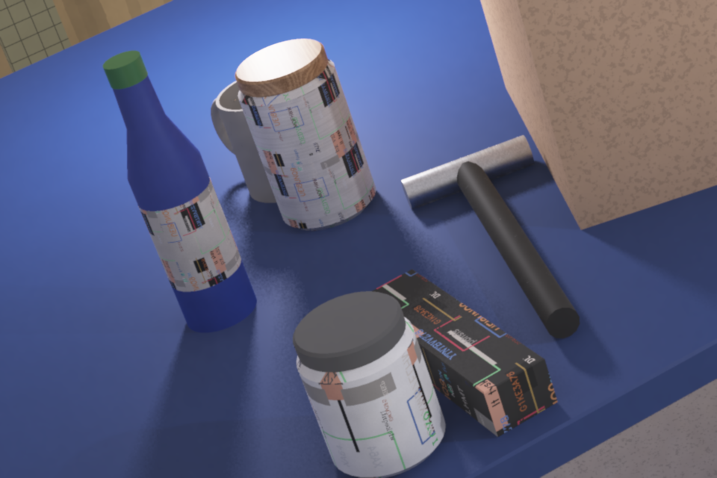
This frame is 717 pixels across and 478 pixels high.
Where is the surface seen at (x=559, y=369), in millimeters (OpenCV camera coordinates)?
(139, 90, 1219)

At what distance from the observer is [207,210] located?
1369 mm

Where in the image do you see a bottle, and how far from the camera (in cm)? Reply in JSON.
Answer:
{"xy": [179, 205], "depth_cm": 135.5}

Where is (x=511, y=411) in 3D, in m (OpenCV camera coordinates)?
(0.101, 0.115, 1.169)

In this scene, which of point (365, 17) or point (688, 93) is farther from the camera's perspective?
point (365, 17)

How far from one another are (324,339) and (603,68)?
33.0 centimetres

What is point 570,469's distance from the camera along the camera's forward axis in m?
2.550

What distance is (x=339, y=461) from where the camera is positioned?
1176 millimetres

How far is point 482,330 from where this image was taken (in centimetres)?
122.0

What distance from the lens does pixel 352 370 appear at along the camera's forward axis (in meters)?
1.128

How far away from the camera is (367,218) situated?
1498mm

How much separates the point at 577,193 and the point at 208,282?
296mm

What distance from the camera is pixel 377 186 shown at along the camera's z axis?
5.067 feet

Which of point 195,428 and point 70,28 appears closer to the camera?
point 195,428

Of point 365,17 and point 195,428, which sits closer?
point 195,428

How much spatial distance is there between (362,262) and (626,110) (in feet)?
0.826

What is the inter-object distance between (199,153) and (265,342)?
0.510ft

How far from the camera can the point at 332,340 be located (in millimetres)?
1137
